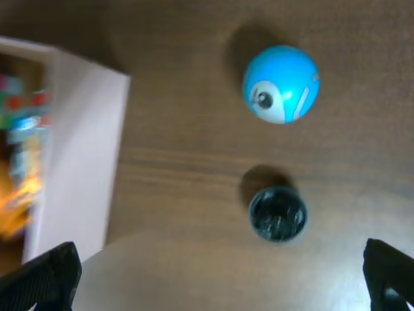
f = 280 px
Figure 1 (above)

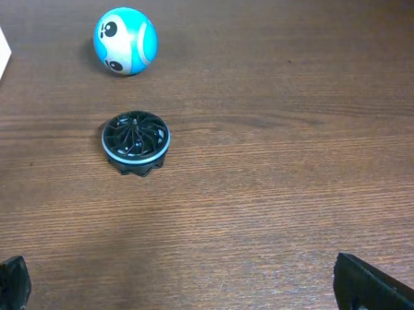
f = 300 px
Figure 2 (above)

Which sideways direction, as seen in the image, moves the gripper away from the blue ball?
right
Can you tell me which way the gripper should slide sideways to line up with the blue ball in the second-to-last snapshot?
right
